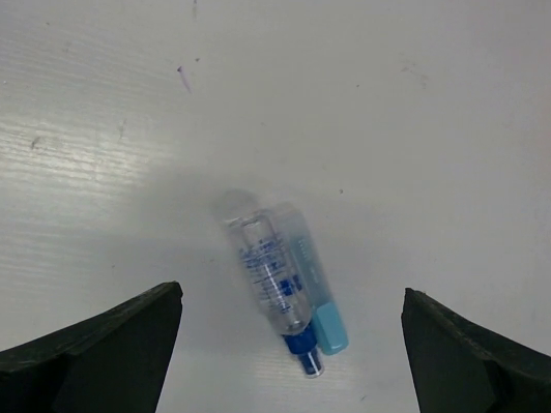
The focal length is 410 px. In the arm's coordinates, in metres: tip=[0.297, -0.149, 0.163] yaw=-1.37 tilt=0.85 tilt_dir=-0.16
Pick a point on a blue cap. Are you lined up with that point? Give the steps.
Blue cap: at (301, 344)
Going straight down, the gripper lands at: (219, 252)
Offset right in the image ≈ 0.055 m
Offset up in the image ≈ -0.066 m
Image right, in the arm's axes = (cos(yaw), sin(yaw)) = (cos(-1.37), sin(-1.37)) = (0.199, -0.980)
Image up, in the arm's axes = (-sin(yaw), cos(yaw)) = (0.980, 0.199)
Move = offset right × image right + offset up × image up = 0.055 × (0.199, -0.980) + (-0.066) × (0.980, 0.199) = (-0.054, -0.067) m
Target = tip + move = (0.297, -0.149) + (-0.054, -0.067) = (0.243, -0.216) m
Length of the move = √((-0.054)² + (-0.067)²) = 0.086 m
Lined up (within 0.02 m)? 0.086 ≥ 0.02, so no
